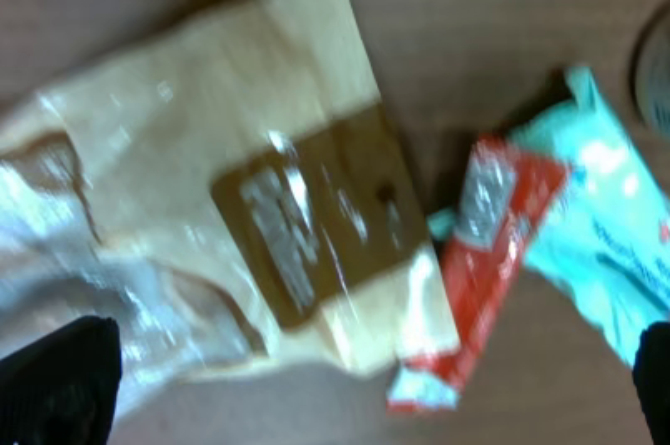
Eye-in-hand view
If the barcode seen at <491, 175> got shoved away from the pale green packet seen at <620, 249>, would it move to the right from the camera's view?
no
Suppose I mirror this picture across its horizontal axis. Would the pale green packet seen at <620, 249> then appear on the right or left?
right
Which edge of the photo, right or left, is the barcode farther from?
left
If I push the crinkled plastic bag seen at <180, 201> from its left side, will it move away from the centre or toward the centre of the photo?
toward the centre
If the image centre were the origin and the x-axis pointed left, would the crinkled plastic bag seen at <180, 201>'s x value be negative or positive?
positive
